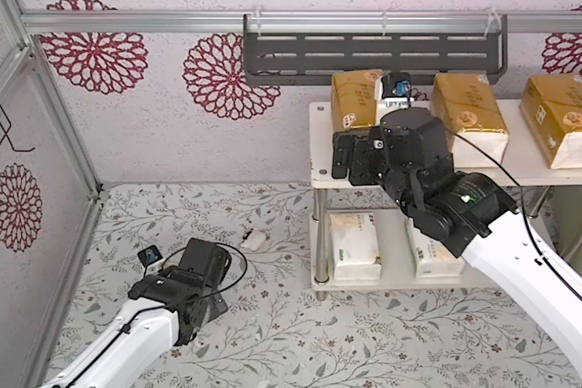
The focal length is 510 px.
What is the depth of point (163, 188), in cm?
123.8
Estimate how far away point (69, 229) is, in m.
1.183
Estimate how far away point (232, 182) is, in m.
1.256
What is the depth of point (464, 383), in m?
0.920
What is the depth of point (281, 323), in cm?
100.1
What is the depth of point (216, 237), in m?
1.144
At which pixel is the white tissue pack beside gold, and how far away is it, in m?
(354, 243), 0.974 m
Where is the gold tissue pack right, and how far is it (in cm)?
(572, 128), 72.1 cm
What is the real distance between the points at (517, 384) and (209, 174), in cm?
82.6
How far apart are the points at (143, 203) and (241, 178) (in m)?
0.241
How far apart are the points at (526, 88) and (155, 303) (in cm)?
66.8
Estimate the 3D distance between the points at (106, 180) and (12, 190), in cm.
32.4
